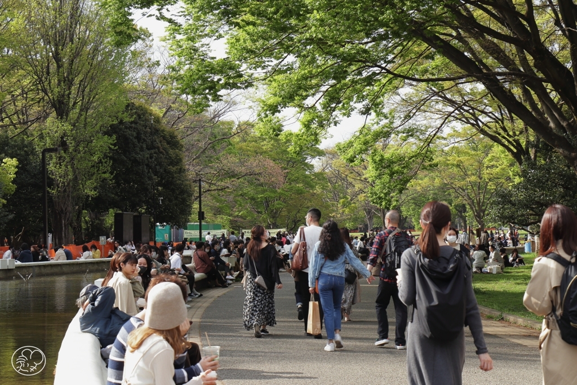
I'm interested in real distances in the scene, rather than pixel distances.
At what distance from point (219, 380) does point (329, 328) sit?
2.06 meters

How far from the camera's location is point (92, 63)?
110 feet

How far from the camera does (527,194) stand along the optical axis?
74.5 feet

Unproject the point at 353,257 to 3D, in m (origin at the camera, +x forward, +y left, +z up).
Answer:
(8.81, -0.83, -0.84)

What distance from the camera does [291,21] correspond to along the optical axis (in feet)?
45.9

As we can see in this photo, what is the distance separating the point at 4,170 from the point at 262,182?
24657 millimetres

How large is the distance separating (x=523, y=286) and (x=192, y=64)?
10366 millimetres

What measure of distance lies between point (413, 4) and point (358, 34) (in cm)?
208

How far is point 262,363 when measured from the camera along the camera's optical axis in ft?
25.6

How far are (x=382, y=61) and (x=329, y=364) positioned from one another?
31.8 feet

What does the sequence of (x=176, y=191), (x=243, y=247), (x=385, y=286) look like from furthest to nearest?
(x=176, y=191) → (x=243, y=247) → (x=385, y=286)

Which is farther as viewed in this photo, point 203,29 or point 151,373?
point 203,29

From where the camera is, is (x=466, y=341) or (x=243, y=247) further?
(x=243, y=247)

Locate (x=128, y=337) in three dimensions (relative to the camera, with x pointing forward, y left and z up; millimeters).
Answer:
(3424, 805, -730)

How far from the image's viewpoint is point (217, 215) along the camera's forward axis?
187 ft

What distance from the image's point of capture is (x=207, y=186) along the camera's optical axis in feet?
171

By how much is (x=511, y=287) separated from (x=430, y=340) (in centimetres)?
1443

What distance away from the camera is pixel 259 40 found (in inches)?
568

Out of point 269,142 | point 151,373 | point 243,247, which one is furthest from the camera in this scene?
point 269,142

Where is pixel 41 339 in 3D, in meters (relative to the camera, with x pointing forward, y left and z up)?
(9.98, 3.62, -2.14)

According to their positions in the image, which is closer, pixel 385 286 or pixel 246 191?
pixel 385 286

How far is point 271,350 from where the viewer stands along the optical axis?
8641 mm

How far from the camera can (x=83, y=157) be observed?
112 feet
